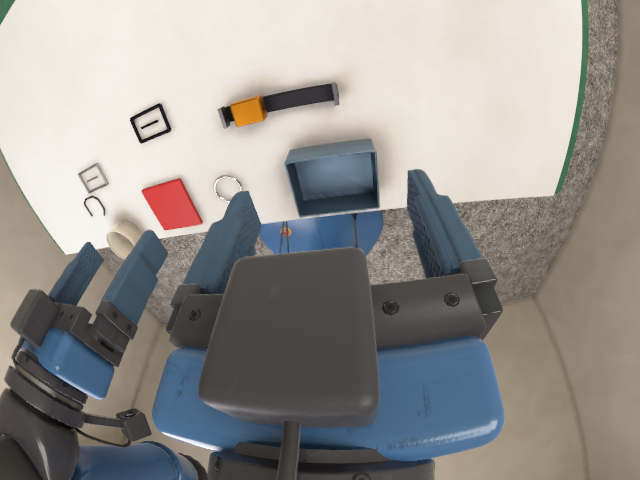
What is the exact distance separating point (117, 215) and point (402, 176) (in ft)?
2.058

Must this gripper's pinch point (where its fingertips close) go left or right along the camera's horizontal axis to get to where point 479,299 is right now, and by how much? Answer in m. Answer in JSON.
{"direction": "right", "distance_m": 0.047}

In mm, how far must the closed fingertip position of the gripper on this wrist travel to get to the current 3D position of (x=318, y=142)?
256

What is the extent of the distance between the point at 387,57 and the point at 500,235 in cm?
162.0

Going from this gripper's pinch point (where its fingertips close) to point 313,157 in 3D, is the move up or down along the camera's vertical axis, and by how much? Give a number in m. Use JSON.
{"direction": "up", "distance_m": 0.088}

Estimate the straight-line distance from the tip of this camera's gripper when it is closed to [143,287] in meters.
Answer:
0.148

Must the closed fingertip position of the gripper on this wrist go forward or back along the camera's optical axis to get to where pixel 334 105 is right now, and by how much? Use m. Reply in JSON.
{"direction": "forward", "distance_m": 0.183}

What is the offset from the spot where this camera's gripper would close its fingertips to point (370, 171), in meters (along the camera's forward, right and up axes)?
(0.251, 0.076, 0.086)

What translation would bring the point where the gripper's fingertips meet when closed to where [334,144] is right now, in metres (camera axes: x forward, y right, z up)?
(0.215, 0.016, 0.117)

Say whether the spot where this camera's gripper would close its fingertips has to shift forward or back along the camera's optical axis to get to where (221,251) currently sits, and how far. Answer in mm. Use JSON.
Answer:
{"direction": "back", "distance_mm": 42}

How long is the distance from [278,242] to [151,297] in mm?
1820

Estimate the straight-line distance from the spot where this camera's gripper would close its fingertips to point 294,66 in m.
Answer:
0.261

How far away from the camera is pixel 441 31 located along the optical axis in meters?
0.248

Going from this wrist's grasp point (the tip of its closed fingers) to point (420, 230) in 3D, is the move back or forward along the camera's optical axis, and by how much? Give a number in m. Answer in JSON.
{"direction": "back", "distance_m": 0.029}

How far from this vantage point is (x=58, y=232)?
0.539 metres

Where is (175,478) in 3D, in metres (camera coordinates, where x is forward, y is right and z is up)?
(0.188, -0.178, -0.294)

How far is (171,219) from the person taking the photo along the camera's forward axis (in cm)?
48.0

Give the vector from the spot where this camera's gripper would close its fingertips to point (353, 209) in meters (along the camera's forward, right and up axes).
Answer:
(0.249, 0.047, 0.023)

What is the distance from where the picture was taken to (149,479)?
5.61 inches

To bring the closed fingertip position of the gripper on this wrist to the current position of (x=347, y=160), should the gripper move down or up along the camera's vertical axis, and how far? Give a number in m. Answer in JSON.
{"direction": "up", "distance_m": 0.100}
